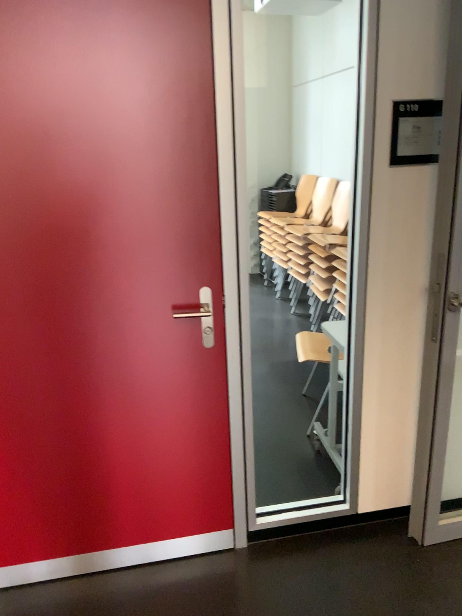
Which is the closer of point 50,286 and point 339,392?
point 50,286

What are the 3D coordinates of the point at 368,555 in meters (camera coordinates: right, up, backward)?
(0.55, -1.02, -2.05)

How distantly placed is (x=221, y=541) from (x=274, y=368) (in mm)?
1687

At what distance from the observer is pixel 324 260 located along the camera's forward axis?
3.65 m

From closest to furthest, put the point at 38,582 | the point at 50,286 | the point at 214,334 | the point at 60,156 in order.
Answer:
1. the point at 60,156
2. the point at 50,286
3. the point at 214,334
4. the point at 38,582

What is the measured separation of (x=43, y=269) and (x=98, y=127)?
482mm

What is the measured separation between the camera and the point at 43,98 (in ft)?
4.96

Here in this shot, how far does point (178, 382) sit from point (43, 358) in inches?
18.6

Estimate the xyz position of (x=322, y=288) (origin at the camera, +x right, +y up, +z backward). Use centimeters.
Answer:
(64, 9, -357)

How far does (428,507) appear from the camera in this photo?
2039 mm

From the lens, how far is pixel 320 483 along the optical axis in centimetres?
247

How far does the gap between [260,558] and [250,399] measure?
132cm

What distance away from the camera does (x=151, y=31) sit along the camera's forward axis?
1537mm

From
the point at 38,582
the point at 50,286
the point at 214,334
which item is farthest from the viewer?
the point at 38,582

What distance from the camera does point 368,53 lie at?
5.46 ft

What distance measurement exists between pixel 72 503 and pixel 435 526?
1.44m

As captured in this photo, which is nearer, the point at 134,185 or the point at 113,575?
the point at 134,185

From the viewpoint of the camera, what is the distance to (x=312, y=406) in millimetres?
3092

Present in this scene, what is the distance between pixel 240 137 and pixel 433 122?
66cm

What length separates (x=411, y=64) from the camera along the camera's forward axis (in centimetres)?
169

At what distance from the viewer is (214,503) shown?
206cm

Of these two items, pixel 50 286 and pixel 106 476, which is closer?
pixel 50 286

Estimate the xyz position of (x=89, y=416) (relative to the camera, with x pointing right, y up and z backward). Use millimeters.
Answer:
(-505, -412, -1837)
